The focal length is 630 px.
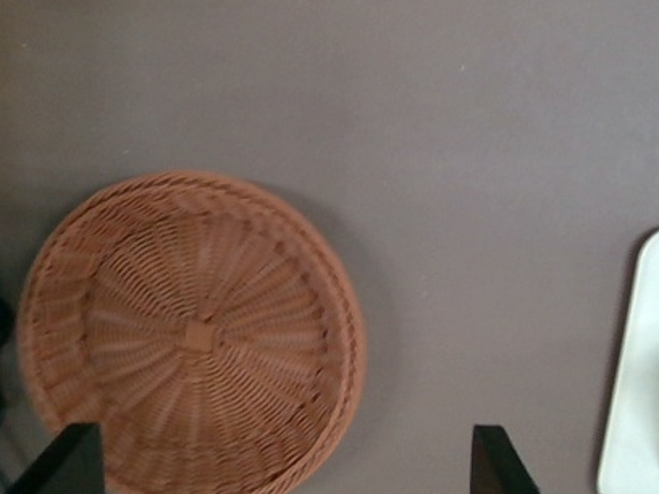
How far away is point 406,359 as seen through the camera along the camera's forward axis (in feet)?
1.854

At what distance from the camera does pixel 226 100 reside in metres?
0.543

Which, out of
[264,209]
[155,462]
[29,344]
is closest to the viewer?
[264,209]

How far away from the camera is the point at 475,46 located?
0.520m

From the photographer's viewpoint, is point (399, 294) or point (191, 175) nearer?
point (191, 175)

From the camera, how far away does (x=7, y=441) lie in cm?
60.7

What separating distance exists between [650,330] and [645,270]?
0.054 metres

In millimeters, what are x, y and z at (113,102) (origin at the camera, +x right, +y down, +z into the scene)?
(-190, -128, 550)

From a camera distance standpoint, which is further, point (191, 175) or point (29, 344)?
point (29, 344)

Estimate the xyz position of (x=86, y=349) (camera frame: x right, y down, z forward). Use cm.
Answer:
(-22.0, 9.3, 57.2)

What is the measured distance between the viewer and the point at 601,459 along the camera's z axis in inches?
22.07

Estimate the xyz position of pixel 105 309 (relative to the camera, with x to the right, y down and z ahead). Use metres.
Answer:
(-0.200, 0.055, 0.564)

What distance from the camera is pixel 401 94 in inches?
20.90

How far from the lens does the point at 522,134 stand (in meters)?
0.528

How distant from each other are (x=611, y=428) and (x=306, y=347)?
0.281 metres

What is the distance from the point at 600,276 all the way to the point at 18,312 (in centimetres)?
52.7

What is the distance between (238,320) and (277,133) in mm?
167

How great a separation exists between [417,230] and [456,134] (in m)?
0.088

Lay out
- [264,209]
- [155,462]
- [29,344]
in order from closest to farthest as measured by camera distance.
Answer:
[264,209] → [29,344] → [155,462]

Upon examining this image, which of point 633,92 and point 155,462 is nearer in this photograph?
point 633,92

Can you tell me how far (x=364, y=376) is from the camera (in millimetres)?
514

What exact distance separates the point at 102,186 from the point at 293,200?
0.172 meters

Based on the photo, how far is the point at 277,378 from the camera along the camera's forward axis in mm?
561
